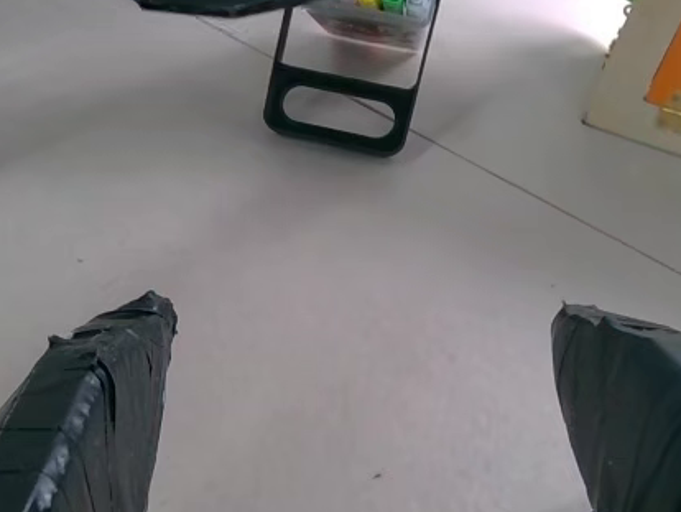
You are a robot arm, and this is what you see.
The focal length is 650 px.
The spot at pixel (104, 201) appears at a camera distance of 29.5 cm.
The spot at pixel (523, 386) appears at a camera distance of 25.3 cm.
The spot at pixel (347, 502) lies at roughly 21.0 cm from the camera.
